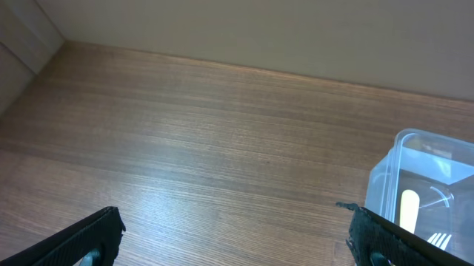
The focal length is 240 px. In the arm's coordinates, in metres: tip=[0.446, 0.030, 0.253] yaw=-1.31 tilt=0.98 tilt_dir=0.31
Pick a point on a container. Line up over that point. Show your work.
Container: pixel (425, 166)
Spot straight below the gripper: (249, 254)
Error right in the image ≈ 0.244 m
Error up in the image ≈ 0.106 m
Image right, in the arm's axes = (cos(yaw), sin(yaw)) = (cos(-1.31), sin(-1.31)) = (0.258, -0.966)
Image up, in the arm's axes = (-sin(yaw), cos(yaw)) = (0.966, 0.258)
Move = error right × image right + error up × image up = 0.244 × (0.258, -0.966) + 0.106 × (0.966, 0.258) = (0.165, -0.208) m
Goal = tip + move = (0.446, 0.030) + (0.165, -0.208) = (0.611, -0.178) m
Distance to move = √(0.165² + (-0.208)²) = 0.265 m
Lined up to begin with (within 0.02 m)? 0.265 ≥ 0.02, so no
